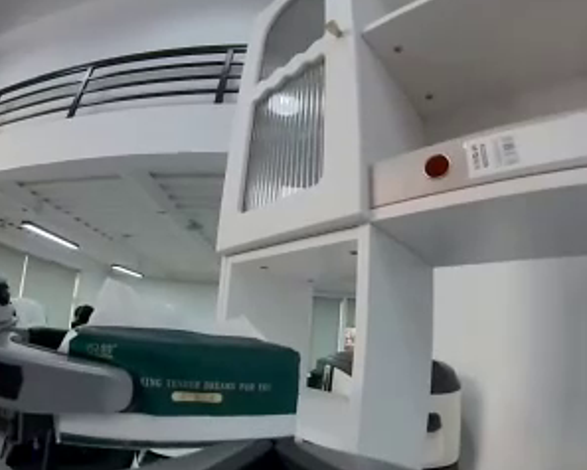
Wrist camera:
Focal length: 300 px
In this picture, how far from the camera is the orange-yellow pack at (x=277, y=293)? No orange-yellow pack in view
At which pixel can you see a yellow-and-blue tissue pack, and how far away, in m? Not found
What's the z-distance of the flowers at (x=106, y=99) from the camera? Not in the image
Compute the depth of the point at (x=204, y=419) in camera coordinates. 0.149 m
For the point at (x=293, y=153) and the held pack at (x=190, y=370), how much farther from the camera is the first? 0.303 m
